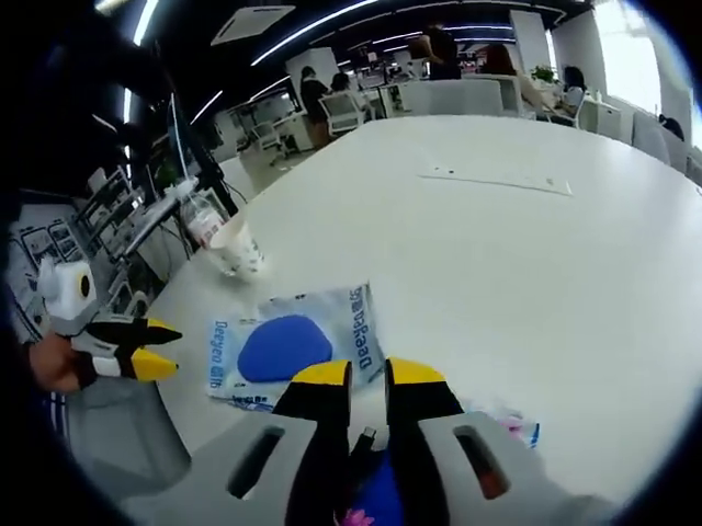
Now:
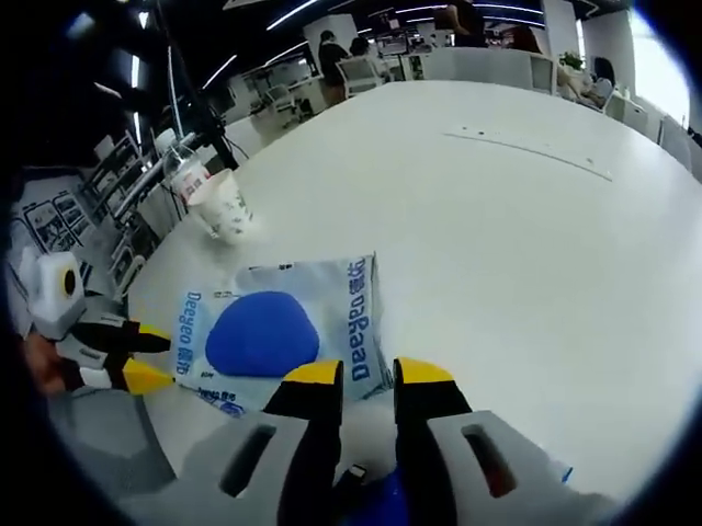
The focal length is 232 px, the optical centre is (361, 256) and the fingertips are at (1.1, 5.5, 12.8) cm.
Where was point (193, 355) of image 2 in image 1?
[225, 372]
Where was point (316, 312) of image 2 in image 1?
[328, 327]
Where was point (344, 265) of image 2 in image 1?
[346, 292]
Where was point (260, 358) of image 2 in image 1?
[288, 366]
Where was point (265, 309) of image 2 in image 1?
[289, 329]
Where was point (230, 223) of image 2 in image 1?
[248, 263]
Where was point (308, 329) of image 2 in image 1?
[324, 340]
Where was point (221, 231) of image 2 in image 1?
[238, 271]
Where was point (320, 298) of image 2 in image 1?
[330, 317]
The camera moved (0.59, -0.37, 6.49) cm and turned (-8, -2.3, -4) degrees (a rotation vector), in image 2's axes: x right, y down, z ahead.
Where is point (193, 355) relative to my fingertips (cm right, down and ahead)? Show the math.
In image 1: (225, 372)
Lens distortion: too large to triangulate
Estimated depth ≈ 16.1 cm
Right of the camera ≈ -15.8 cm
Down from the camera ≈ 9.4 cm
From the fingertips = (right, down, depth) - fingertips = (-15.8, 9.4, 16.1) - (1.1, 5.5, 12.8) = (-16.9, 3.9, 3.3) cm
Between the fingers? no
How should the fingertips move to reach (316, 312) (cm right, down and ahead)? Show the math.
In image 1: (328, 327)
Lens distortion: too large to triangulate
Estimated depth ≈ 16.3 cm
Right of the camera ≈ -3.3 cm
Down from the camera ≈ 4.1 cm
From the fingertips = (right, down, depth) - fingertips = (-3.3, 4.1, 16.3) - (1.1, 5.5, 12.8) = (-4.4, -1.4, 3.5) cm
Between the fingers? no
